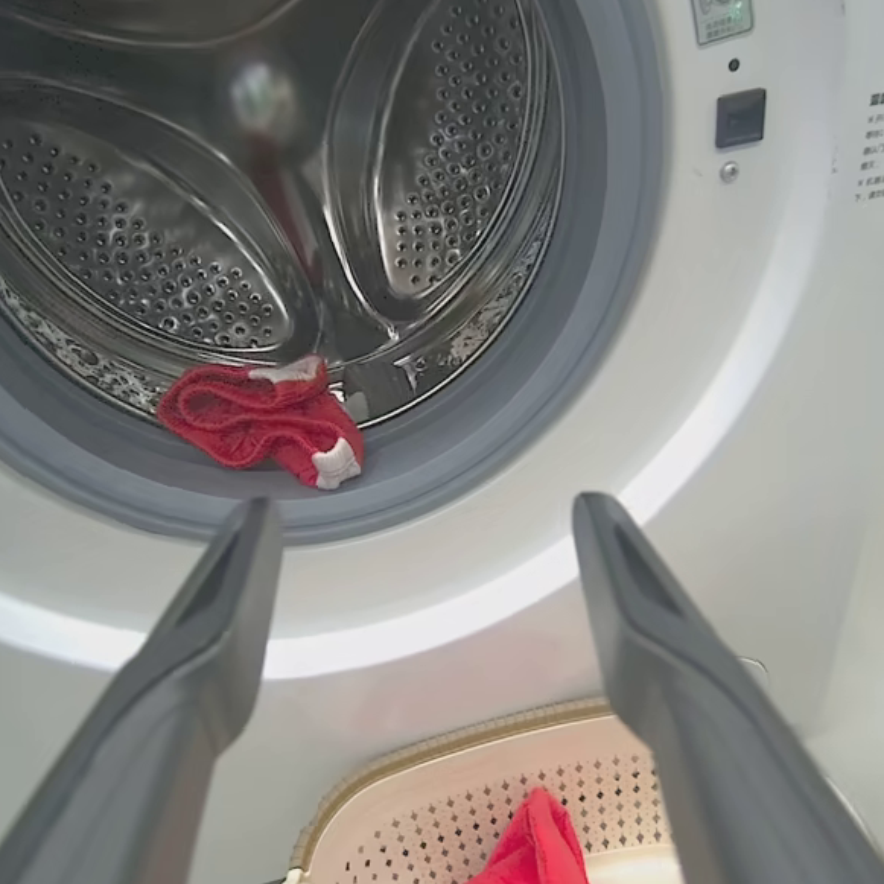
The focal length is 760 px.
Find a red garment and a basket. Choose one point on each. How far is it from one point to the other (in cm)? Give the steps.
Red garment: at (256, 413), depth: about 38.6 cm
Basket: at (397, 839), depth: about 42.9 cm
Offset across the image: about 25.7 cm
Depth offset = 42.9 - 38.6 = 4.3 cm
Straight-line distance = sqrt(offset across the image^2 + depth offset^2) = sqrt(25.7^2 + 4.3^2) = 26.1 cm
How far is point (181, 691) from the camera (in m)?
0.074
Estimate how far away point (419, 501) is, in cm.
36.3
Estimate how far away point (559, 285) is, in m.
0.339
